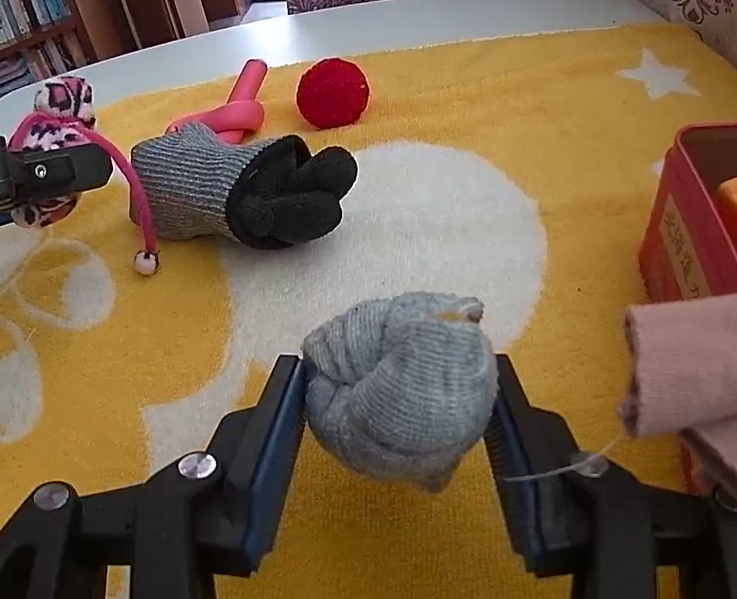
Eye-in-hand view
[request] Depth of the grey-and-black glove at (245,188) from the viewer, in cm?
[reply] 18.9 cm
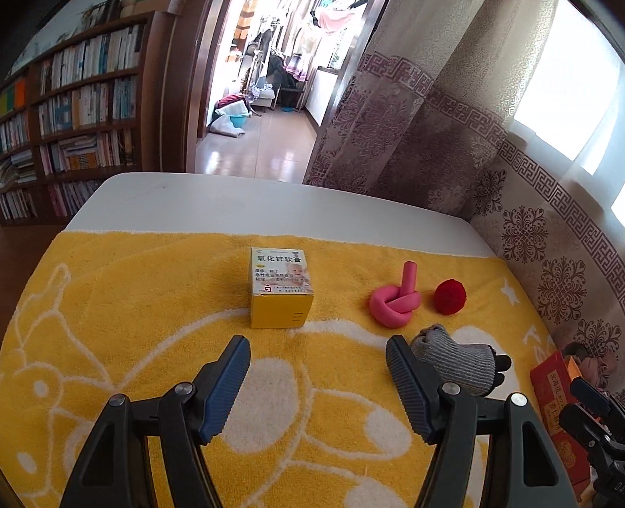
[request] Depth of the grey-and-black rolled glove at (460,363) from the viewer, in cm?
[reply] 16.0 cm
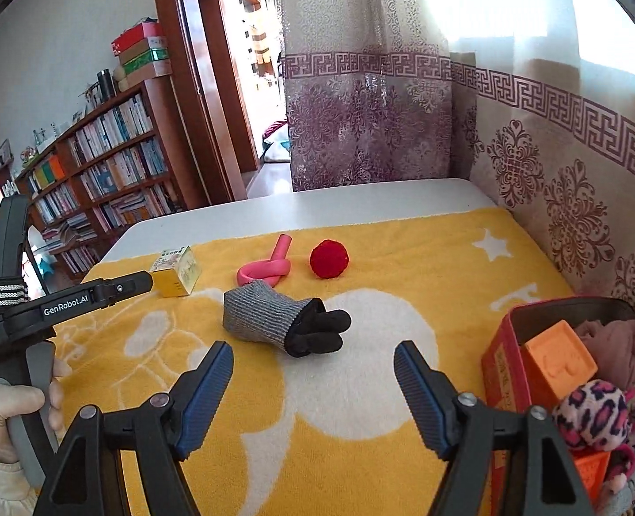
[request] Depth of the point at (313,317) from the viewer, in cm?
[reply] 21.3 cm
